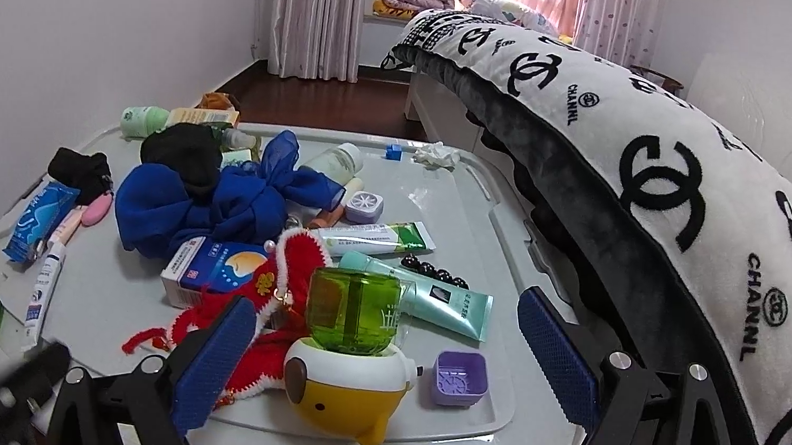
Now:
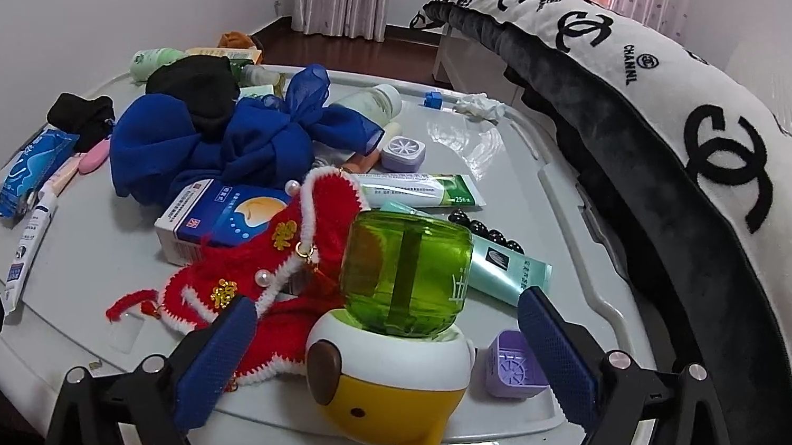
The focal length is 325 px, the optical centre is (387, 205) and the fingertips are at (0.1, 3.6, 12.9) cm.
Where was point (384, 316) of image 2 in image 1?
[339, 340]
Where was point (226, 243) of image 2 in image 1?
[220, 290]
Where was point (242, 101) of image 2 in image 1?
[225, 169]
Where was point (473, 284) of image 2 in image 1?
[420, 315]
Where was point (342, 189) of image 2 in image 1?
[308, 246]
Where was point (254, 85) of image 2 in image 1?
[234, 148]
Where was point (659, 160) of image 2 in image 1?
[595, 193]
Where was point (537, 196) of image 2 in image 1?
[486, 235]
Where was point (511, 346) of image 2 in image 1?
[453, 364]
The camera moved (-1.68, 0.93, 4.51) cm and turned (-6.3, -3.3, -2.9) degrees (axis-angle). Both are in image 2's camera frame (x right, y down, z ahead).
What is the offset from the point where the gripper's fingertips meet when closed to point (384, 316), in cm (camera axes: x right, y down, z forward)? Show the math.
Same point in image 1: (339, 340)
Lens distortion: too large to triangulate
Depth ≈ 9.8 cm
Right of the camera = (x - centre x) × depth / focal length = (384 - 387) × 9.8 / 325 = -0.1 cm
Down from the camera = (y - centre y) × depth / focal length = (316 - 205) × 9.8 / 325 = 3.3 cm
From the fingertips = (right, down, depth) - fingertips = (-0.1, 3.3, 9.8) - (0.1, 3.6, 12.9) = (-0.2, -0.3, -3.1) cm
Between the fingers? maybe
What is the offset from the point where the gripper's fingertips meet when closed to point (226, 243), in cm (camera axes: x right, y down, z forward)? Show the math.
Same point in image 1: (220, 290)
Lens distortion: too large to triangulate
Depth ≈ 15.1 cm
Right of the camera ≈ -8.2 cm
Down from the camera ≈ 1.9 cm
From the fingertips = (right, down, depth) - fingertips = (-8.2, 1.9, 15.1) - (0.1, 3.6, 12.9) = (-8.3, -1.7, 2.2) cm
Between the fingers? no
